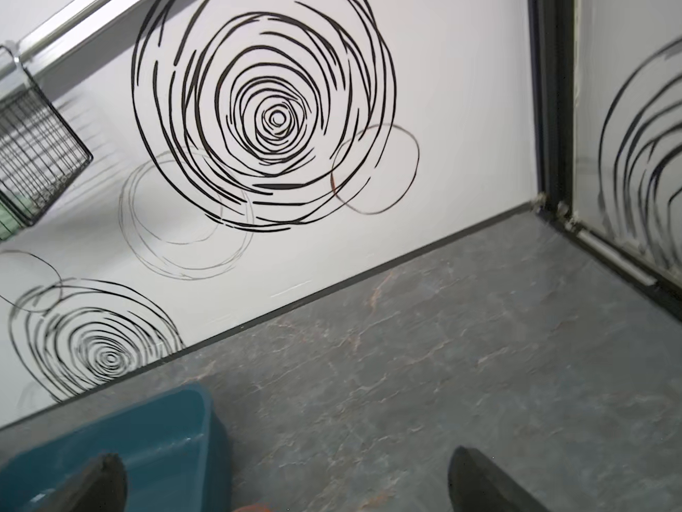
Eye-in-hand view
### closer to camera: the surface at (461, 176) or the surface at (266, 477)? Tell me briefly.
Going with the surface at (266, 477).

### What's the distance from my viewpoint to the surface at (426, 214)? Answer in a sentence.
It's 21.3 in away.

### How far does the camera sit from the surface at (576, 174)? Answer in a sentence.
It's roughly 20.2 in from the lens.

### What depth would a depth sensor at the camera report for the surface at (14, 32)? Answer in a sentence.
Its depth is about 13.2 in.

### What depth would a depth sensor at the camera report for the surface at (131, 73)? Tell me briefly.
Around 15.4 in.

